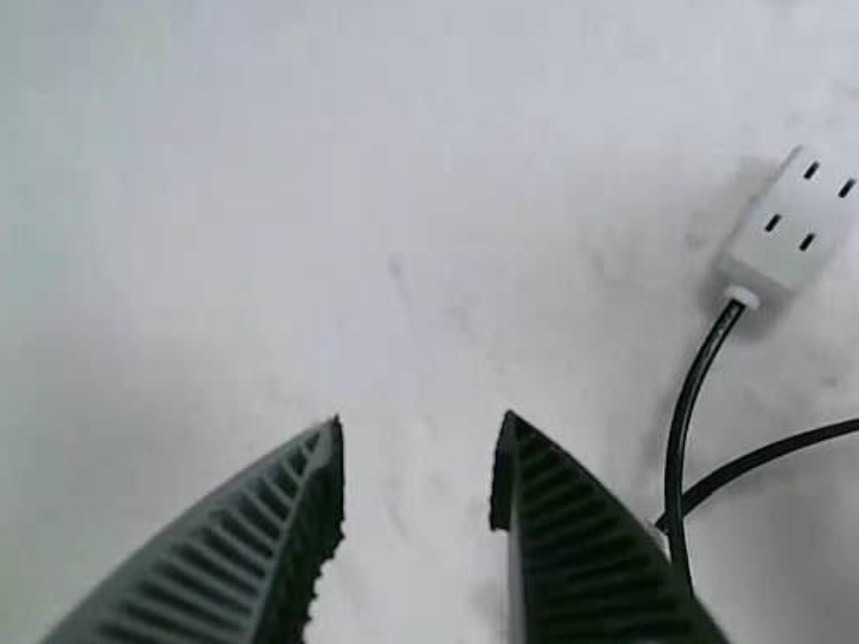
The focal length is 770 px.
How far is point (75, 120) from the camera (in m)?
0.308
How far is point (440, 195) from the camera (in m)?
0.273
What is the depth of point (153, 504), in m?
0.284
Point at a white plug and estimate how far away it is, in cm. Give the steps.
Position in the image: (787, 237)
Edge pixels: (739, 301), (836, 171)
Size in the image = √((836 − 739)² + (301 − 171)²) = 162 px
True size ≈ 5.1 cm
Distance from the camera = focal length × true size / size in the image = 770 × 5.1 / 162 = 24.2 cm
